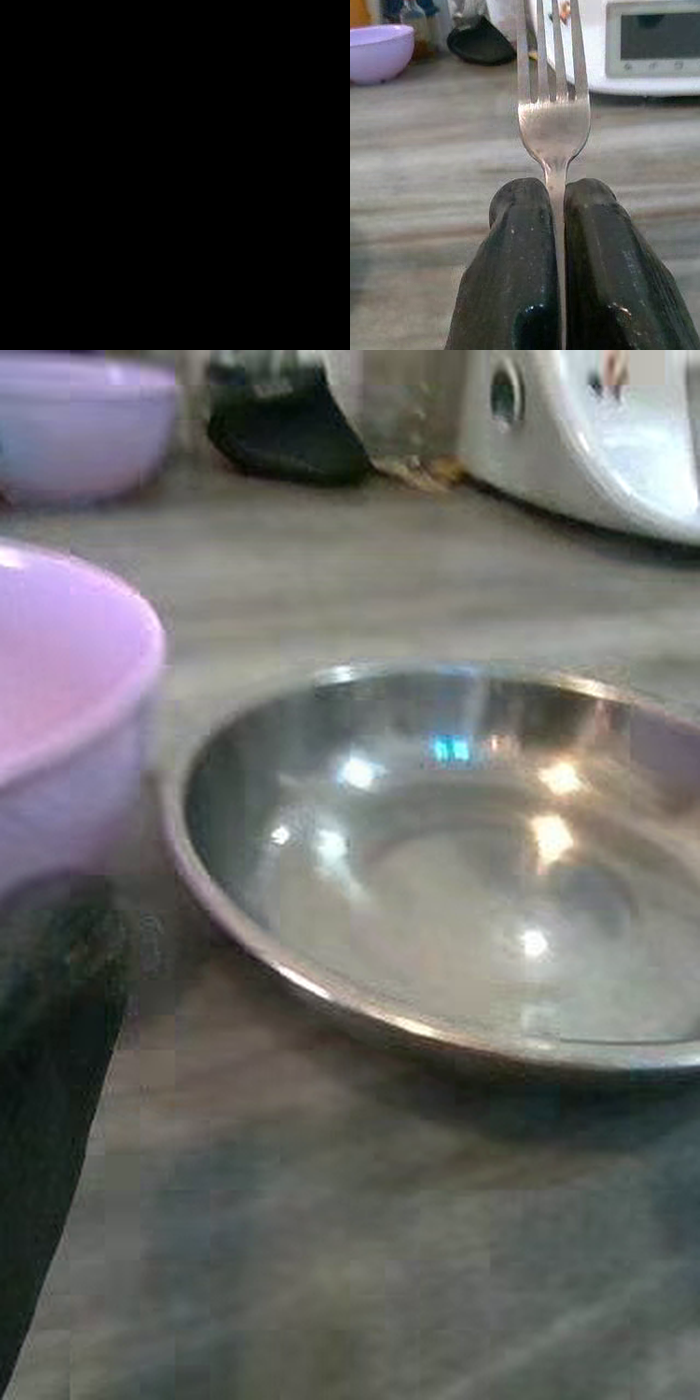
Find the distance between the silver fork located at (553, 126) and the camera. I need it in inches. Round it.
5
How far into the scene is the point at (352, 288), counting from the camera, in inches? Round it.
8
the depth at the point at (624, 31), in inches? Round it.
15
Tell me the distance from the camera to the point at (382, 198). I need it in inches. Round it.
11
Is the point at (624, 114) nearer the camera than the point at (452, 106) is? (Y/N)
Y
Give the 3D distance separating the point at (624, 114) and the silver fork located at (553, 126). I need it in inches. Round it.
11
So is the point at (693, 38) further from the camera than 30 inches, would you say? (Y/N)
N
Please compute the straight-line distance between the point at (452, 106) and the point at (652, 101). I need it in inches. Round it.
9
